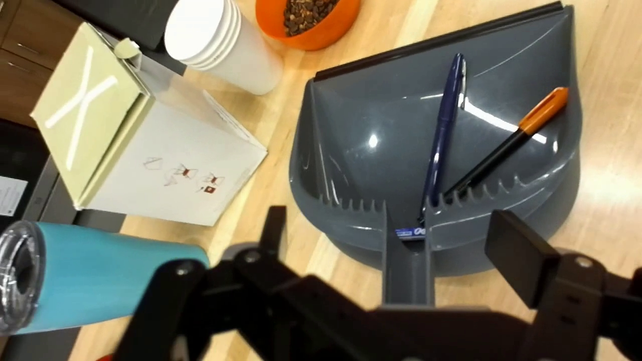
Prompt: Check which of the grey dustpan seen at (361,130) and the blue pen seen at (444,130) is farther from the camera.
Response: The grey dustpan.

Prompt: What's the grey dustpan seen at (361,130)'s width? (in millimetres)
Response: 193 mm.

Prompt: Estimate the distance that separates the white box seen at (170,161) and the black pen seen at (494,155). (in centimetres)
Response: 27.6 cm.

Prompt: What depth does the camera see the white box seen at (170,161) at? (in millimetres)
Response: 334 mm.

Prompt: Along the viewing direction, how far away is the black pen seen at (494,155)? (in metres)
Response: 0.288 m.

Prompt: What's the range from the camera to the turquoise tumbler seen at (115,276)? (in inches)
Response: 12.8 in.

